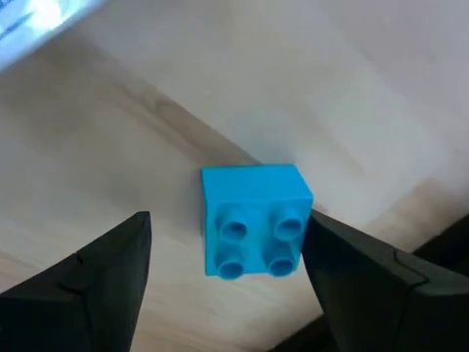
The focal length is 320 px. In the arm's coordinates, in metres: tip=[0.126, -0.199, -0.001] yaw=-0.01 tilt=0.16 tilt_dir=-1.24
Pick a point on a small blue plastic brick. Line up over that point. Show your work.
Small blue plastic brick: at (254, 219)
Where the gripper would land: (232, 227)
Error right in the picture ≈ 0.006 m
Error up in the picture ≈ 0.007 m
Picture right, in the arm's axes = (cos(yaw), sin(yaw)) = (cos(-0.01), sin(-0.01)) = (1.000, -0.010)
Picture up, in the arm's axes = (-sin(yaw), cos(yaw)) = (0.010, 1.000)
Move = error right × picture right + error up × picture up = 0.006 × (1.000, -0.010) + 0.007 × (0.010, 1.000) = (0.006, 0.007) m
Goal = tip + move = (0.126, -0.199) + (0.006, 0.007) = (0.132, -0.192) m
Distance to move = √(0.006² + 0.007²) = 0.009 m
Lined up before the move (within 0.02 m)? 0.009 < 0.02, so yes
